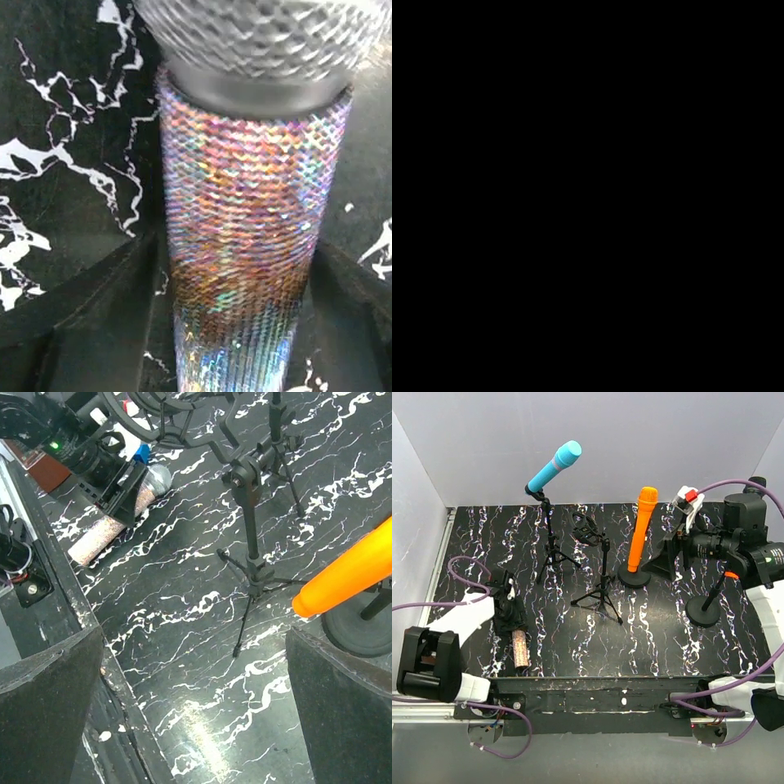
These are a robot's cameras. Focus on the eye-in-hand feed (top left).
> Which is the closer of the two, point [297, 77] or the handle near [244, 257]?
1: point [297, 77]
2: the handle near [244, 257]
1
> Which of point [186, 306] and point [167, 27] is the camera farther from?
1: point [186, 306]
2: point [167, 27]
1
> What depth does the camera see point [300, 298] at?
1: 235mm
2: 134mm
2
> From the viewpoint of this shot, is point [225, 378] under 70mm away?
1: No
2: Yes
1
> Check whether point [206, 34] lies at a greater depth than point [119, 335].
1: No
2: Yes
1
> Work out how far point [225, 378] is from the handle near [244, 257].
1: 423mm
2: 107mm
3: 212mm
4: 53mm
4
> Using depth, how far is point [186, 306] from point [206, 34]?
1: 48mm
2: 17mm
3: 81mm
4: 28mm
3
